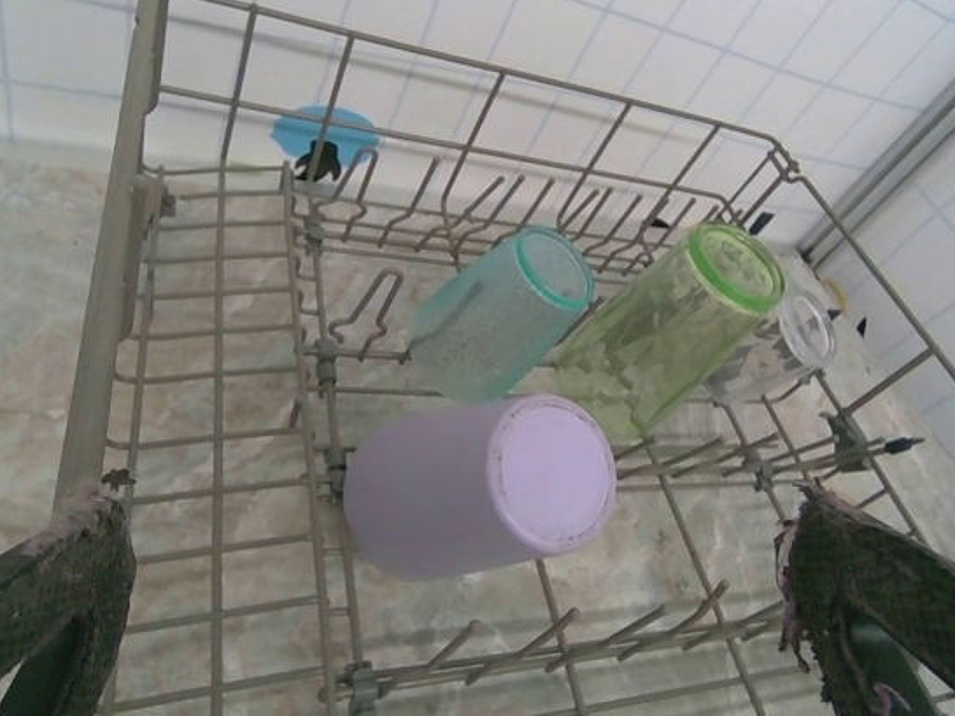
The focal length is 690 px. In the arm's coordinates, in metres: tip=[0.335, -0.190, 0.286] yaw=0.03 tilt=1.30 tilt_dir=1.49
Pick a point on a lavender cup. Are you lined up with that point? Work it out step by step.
Lavender cup: at (473, 491)
Going straight down, the gripper lands: below the image
Gap right in the image ≈ 0.057 m
Gap up in the image ≈ 0.089 m
Image right, in the arm's axes = (cos(yaw), sin(yaw)) = (cos(0.03), sin(0.03)) = (1.000, 0.030)
Image up, in the arm's axes = (-sin(yaw), cos(yaw)) = (-0.030, 1.000)
Move = gap right × image right + gap up × image up = 0.057 × (1.000, 0.030) + 0.089 × (-0.030, 1.000) = (0.054, 0.091) m
Target = tip + move = (0.335, -0.190) + (0.054, 0.091) = (0.389, -0.099) m
Length of the move = √(0.054² + 0.091²) = 0.106 m
Lined up (within 0.02 m)? 0.106 ≥ 0.02, so no
